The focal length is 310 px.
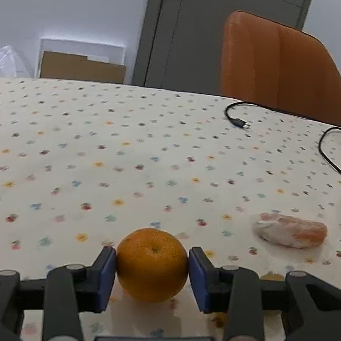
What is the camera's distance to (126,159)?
289 mm

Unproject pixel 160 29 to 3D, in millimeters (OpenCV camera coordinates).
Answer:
(-46, -738, 1500)

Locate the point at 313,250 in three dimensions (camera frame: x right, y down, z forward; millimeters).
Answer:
(123, 67, 240)

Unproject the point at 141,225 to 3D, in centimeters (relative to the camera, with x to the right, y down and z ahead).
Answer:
(-2.1, 4.0, 22.2)

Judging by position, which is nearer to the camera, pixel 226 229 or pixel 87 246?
pixel 87 246

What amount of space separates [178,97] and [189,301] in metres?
0.34

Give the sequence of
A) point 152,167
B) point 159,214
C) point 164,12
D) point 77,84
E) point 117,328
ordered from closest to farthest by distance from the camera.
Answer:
1. point 117,328
2. point 159,214
3. point 152,167
4. point 77,84
5. point 164,12

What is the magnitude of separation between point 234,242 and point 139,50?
150.5 cm

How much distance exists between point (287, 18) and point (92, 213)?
175.3 centimetres

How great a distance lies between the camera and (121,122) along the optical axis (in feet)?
1.15

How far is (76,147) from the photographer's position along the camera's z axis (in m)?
0.29

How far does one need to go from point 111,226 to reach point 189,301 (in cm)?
7.8

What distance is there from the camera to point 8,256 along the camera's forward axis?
169 mm

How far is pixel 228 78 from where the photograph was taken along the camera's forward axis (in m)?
0.53

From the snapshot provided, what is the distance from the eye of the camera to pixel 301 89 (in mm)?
715

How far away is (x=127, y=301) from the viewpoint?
16.7cm

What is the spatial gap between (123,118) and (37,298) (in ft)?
0.95

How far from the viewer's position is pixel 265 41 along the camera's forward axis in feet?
2.03

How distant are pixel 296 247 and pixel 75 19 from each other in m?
1.57

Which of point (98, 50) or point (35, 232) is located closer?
point (35, 232)

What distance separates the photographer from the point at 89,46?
1.49m

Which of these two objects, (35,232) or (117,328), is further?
(35,232)

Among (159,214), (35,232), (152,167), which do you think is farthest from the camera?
(152,167)
